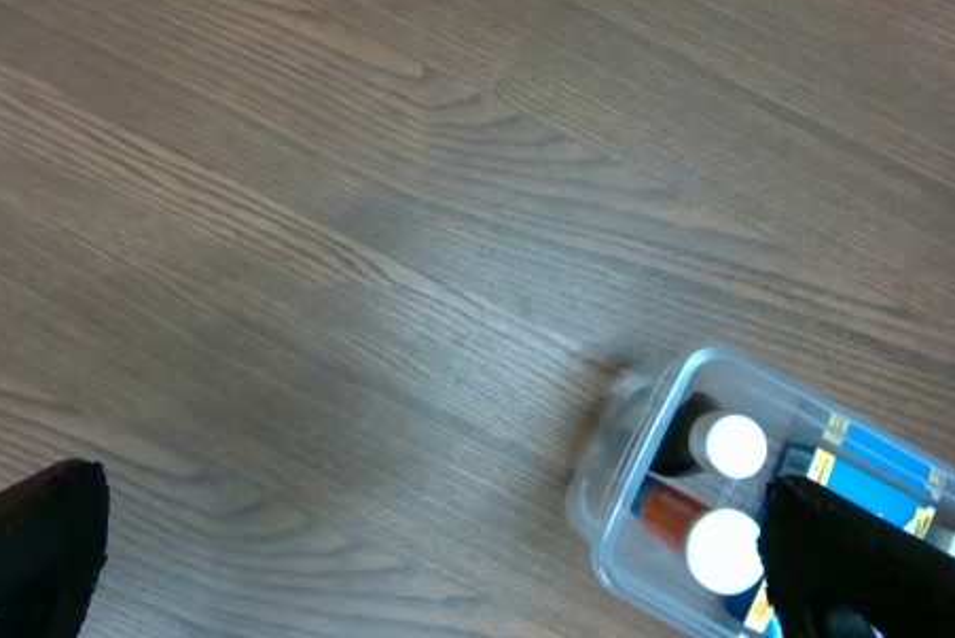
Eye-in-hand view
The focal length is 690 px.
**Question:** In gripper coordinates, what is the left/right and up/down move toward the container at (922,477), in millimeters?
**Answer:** Right by 261 mm; down by 193 mm.

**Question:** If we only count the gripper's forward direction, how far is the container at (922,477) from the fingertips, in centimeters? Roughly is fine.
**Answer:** About 20 cm.

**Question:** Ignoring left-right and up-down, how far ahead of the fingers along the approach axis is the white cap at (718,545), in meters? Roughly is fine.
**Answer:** About 0.14 m.

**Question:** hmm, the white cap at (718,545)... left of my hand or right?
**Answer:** Right.

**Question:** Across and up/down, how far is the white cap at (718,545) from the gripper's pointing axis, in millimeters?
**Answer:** Right by 122 mm; down by 164 mm.

